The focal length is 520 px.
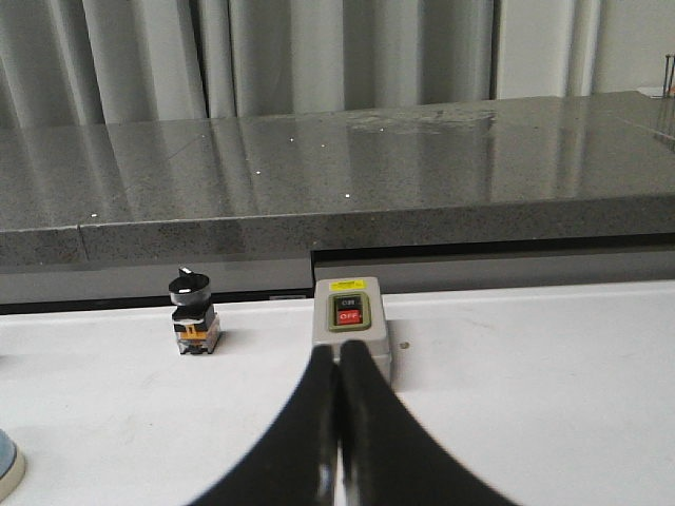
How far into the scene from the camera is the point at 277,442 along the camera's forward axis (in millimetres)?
75

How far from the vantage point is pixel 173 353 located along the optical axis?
46.7 centimetres

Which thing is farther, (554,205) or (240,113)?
(240,113)

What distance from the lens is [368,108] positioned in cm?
115.9

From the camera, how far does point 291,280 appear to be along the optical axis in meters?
0.550

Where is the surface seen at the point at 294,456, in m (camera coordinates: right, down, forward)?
(-0.005, 0.029, 0.071)

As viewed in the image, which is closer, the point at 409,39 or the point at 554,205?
the point at 554,205

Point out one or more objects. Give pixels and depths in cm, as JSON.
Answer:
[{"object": "grey switch box", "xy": [353, 322], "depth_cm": 40.1}]

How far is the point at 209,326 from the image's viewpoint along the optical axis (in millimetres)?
459

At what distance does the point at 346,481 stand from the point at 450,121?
85.2cm

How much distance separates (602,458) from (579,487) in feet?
0.106

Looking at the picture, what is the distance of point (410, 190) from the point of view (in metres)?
0.554

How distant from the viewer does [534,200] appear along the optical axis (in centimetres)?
49.9

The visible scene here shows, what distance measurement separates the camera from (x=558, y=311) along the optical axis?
491 millimetres

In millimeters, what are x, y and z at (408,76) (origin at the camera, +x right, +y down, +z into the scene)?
(157, -346, 1097)

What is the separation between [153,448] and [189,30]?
2.923 ft

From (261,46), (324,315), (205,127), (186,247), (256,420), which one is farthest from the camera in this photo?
(261,46)

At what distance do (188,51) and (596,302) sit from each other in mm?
883
